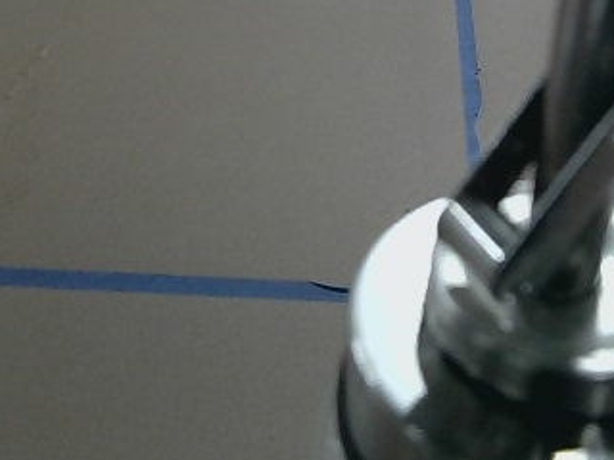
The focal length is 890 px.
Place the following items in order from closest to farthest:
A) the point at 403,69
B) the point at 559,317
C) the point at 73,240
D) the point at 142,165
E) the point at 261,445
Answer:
the point at 559,317, the point at 261,445, the point at 73,240, the point at 142,165, the point at 403,69

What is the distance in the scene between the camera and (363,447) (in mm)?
102

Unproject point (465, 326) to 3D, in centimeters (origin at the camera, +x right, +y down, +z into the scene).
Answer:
(1.7, 1.0, 9.4)

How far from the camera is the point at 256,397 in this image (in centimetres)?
30.2

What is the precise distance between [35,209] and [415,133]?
0.564ft

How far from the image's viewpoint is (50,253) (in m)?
0.357

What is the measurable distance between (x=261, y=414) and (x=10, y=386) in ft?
0.269

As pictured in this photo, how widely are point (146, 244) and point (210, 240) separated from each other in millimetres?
24

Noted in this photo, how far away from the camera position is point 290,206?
0.381 meters

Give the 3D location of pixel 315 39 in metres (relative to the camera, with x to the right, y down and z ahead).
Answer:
(0.005, -0.107, 0.497)

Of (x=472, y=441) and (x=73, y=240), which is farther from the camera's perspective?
(x=73, y=240)

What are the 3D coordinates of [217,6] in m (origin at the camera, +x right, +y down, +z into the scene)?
(-0.052, -0.131, 0.524)

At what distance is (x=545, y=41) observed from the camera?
1.651ft

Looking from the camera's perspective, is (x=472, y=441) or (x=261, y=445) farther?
(x=261, y=445)

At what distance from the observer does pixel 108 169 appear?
399 mm

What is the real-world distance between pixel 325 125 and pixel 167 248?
11.0cm

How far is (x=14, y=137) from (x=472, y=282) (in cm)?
35.8

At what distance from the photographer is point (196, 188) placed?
38.9cm

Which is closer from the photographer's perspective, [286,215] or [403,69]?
[286,215]

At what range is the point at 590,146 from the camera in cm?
8.3

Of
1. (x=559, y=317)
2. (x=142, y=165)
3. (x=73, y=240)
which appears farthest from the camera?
(x=142, y=165)

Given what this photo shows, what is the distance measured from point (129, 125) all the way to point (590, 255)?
35.7 cm

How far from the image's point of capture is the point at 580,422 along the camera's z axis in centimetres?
9.1
